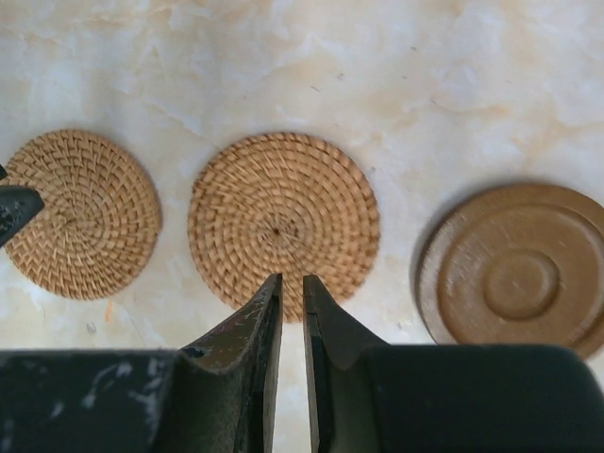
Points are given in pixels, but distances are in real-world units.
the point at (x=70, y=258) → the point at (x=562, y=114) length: 282mm.
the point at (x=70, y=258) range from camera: 216mm.
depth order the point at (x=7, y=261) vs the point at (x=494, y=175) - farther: The point at (x=7, y=261).
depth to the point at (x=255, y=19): 190mm.
